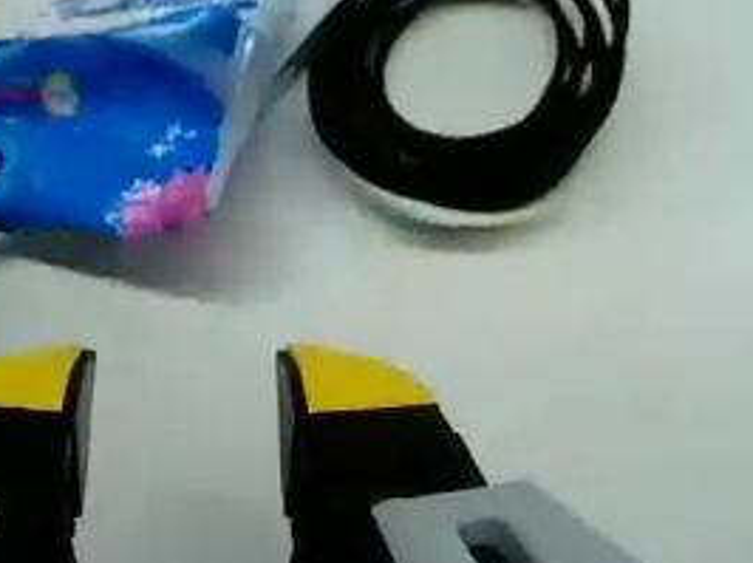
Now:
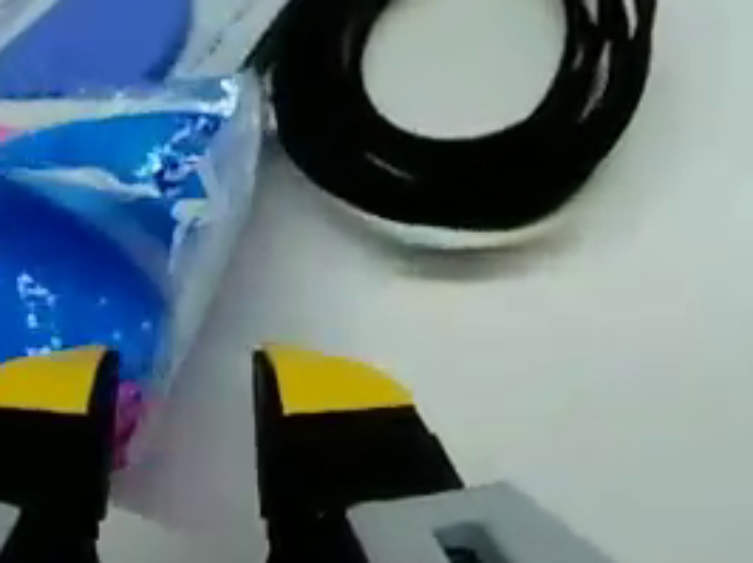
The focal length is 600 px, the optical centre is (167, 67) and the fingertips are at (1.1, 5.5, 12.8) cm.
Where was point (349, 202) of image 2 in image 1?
[367, 180]
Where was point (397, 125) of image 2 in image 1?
[411, 122]
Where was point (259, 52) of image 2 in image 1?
[298, 56]
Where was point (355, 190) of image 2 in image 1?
[372, 171]
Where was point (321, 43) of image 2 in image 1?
[350, 52]
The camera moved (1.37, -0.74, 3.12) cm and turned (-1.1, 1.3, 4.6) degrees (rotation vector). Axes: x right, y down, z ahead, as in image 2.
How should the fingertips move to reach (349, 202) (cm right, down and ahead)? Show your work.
In image 1: (367, 180)
Lens distortion: small
Corrected for the turn = (367, 180) rotated by (1.1, -1.3, -4.6) degrees = (359, 152)
Parallax in y = 152 - 202 = -50 px
Pixels from centre = 152 - 67 = 85 px
Depth = (focal length * move down - pixels from centre * move ahead) / parallax = (600 * (-0.74) - 85 * 3.12) / (-50) = (-444 - 265.2) / (-50) = -709.2 / (-50) = 14.2 cm
Right of the camera: about 4.5 cm
Down from the camera: about 3.4 cm
From the fingertips = (right, down, depth) - fingertips = (4.5, 3.4, 14.2) - (1.1, 5.5, 12.8) = (3.4, -2.1, 1.4) cm
Between the fingers? no
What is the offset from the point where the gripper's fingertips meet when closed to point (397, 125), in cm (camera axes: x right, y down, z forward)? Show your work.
In image 1: (411, 122)
Lens distortion: large, but it has little effect on this depth
Corrected for the turn = (411, 122) rotated by (1.1, -1.3, -4.6) degrees = (398, 91)
Parallax in y = 91 - 125 = -34 px
Pixels from centre = 91 - 67 = 24 px
Depth = (focal length * move down - pixels from centre * move ahead) / parallax = (600 * (-0.74) - 24 * 3.12) / (-34) = (-444 - 74.88) / (-34) = -518.88 / (-34) = 15.3 cm
Right of the camera: about 6.2 cm
Down from the camera: about 1.6 cm
From the fingertips = (right, down, depth) - fingertips = (6.2, 1.6, 15.3) - (1.1, 5.5, 12.8) = (5.1, -3.9, 2.5) cm
Between the fingers? no
